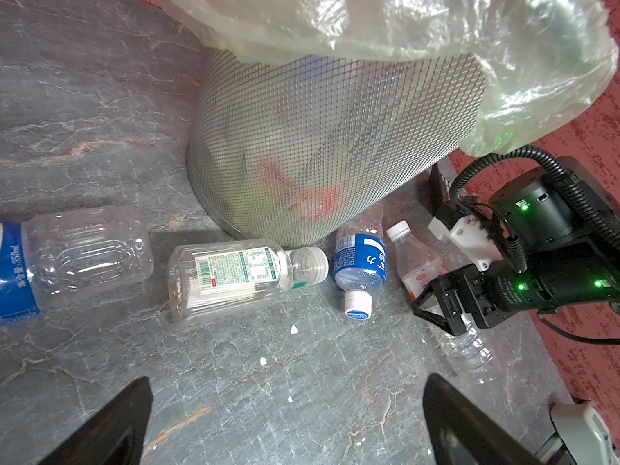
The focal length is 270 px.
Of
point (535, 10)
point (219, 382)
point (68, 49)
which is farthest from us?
point (68, 49)

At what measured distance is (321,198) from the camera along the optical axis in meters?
0.245

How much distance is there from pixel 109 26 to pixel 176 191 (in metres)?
0.241

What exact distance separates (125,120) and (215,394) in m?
0.289

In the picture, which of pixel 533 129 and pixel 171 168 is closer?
pixel 533 129

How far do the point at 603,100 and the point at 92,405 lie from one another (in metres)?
0.933

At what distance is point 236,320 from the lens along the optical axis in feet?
0.904

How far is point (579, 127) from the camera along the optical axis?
63.7 cm

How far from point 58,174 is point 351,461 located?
386 millimetres

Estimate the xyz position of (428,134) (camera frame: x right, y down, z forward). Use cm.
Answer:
(7.0, -5.5, 17.2)

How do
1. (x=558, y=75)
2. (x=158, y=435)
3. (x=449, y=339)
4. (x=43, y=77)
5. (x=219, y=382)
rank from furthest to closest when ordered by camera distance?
(x=449, y=339), (x=43, y=77), (x=219, y=382), (x=158, y=435), (x=558, y=75)

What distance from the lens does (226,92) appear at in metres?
0.207

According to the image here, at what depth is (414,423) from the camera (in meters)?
0.346

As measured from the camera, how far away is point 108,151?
27.2cm

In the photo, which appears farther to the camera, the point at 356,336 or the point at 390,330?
the point at 390,330

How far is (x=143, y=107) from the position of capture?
318mm

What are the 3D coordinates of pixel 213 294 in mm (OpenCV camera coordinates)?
(-78, 47, 216)

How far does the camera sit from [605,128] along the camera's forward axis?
23.93 inches

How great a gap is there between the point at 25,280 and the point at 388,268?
1.366 feet

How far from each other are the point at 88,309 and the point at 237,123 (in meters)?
0.187

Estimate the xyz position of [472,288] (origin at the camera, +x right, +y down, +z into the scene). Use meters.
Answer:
(0.187, 0.061, 0.339)

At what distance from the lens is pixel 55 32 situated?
0.965ft

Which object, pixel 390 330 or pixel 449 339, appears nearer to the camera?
pixel 390 330
